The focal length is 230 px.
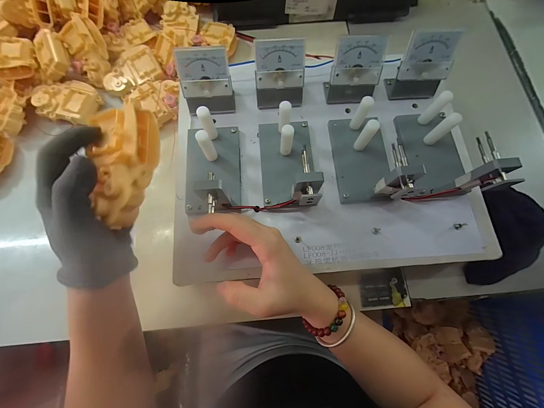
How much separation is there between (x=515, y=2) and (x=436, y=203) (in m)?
0.586

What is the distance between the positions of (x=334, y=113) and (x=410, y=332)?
2.702 ft

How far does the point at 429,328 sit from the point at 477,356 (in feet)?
0.508

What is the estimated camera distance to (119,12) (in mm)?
437

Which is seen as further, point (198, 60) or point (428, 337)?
point (428, 337)

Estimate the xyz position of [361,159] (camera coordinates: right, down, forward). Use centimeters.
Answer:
(11.9, -6.0, 31.2)

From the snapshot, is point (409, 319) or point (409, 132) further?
point (409, 319)

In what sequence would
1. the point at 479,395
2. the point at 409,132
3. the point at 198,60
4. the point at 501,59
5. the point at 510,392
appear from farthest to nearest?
1. the point at 479,395
2. the point at 510,392
3. the point at 501,59
4. the point at 409,132
5. the point at 198,60

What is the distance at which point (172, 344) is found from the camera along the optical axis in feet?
1.311

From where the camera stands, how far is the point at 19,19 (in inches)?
15.96

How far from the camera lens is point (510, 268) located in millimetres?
315

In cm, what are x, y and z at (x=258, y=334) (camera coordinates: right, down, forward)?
(-2.6, 24.7, 44.3)

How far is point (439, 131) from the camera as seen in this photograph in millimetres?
294

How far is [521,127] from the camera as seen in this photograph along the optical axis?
42.2 centimetres

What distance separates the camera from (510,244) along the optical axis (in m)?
0.319

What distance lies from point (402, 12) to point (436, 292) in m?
0.531

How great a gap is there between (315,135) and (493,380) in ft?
3.706

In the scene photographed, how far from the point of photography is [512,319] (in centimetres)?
75.0

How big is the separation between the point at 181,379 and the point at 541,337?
0.993m

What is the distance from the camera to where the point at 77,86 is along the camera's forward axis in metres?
0.400

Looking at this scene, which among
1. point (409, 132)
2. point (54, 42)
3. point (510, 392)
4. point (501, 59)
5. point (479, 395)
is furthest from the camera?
point (479, 395)

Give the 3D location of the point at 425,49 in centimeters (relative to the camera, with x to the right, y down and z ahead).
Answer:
(19.6, -19.7, 29.9)
